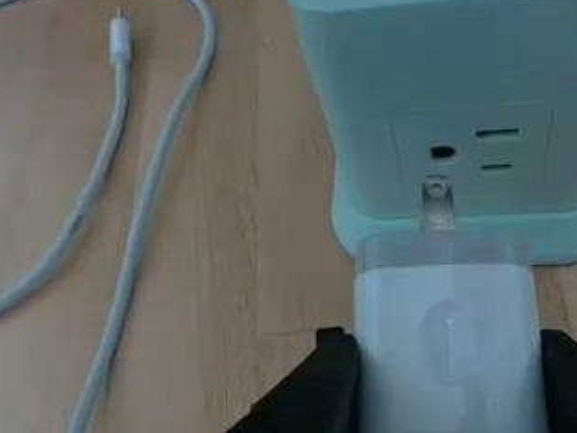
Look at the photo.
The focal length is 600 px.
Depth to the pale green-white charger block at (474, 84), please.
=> The photo places the pale green-white charger block at (474, 84) at a depth of 11.6 centimetres.
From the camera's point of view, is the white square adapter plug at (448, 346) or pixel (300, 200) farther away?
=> Of pixel (300, 200) and the white square adapter plug at (448, 346), the more distant from the viewpoint is pixel (300, 200).
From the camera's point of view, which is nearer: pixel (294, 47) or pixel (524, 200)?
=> Looking at pixel (294, 47) and pixel (524, 200), what sits nearer the lens is pixel (524, 200).
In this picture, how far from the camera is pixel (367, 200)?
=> In this image, the depth of pixel (367, 200) is roughly 15.7 centimetres.
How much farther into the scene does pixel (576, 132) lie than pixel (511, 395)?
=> From the viewpoint, pixel (576, 132) is farther than pixel (511, 395) by approximately 3.4 centimetres.
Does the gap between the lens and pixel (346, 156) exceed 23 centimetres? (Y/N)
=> N
